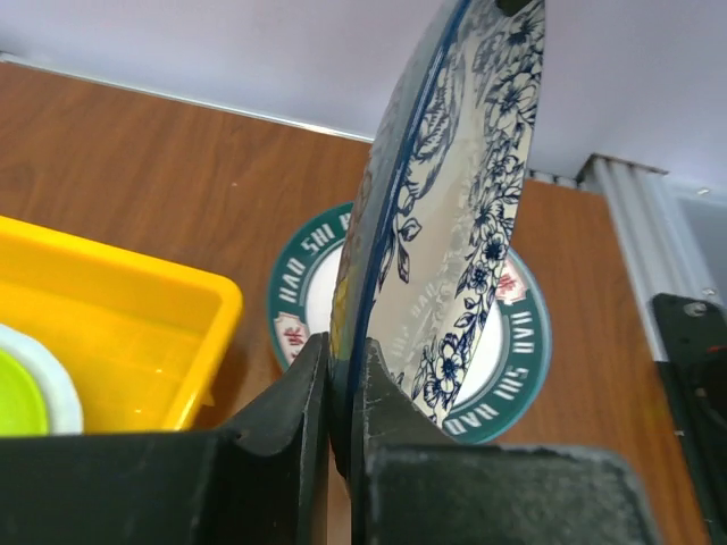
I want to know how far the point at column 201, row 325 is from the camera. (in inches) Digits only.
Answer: 11.8
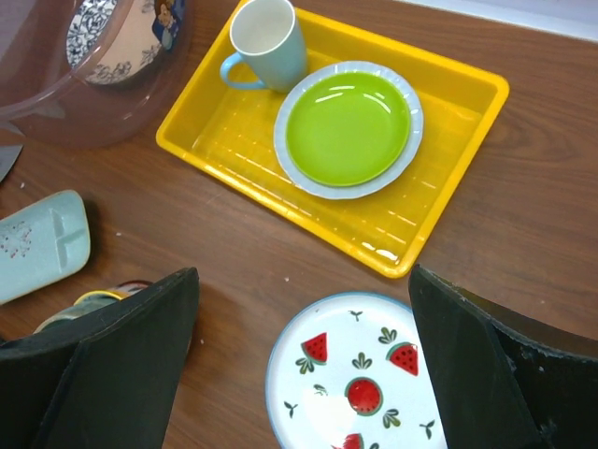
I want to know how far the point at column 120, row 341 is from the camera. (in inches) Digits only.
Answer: 3.4
